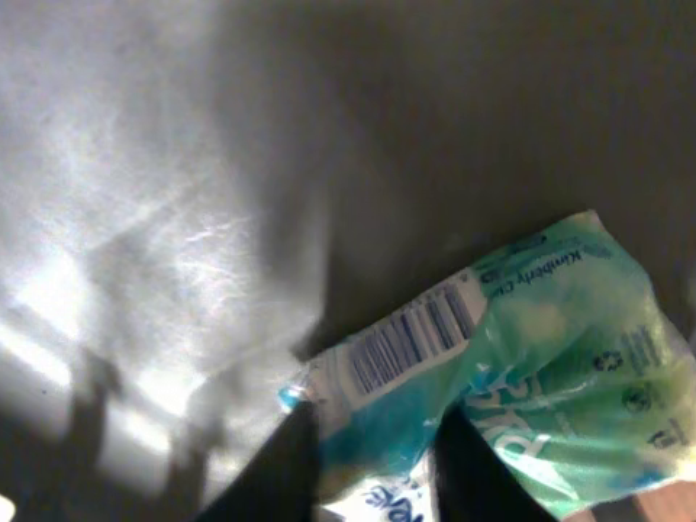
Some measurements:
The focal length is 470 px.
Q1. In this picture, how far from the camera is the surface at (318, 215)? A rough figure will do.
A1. 0.09 metres

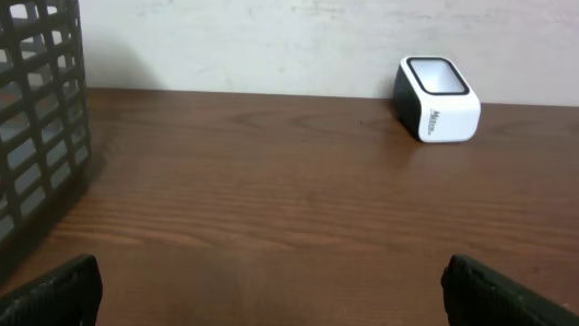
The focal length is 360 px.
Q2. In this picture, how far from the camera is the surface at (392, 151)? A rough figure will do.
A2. 0.47 metres

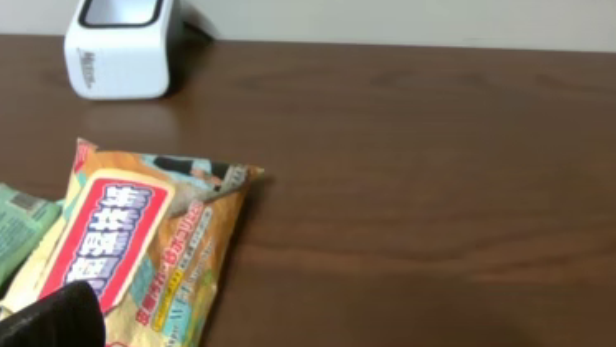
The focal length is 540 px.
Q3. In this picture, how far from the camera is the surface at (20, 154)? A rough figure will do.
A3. 0.44 metres

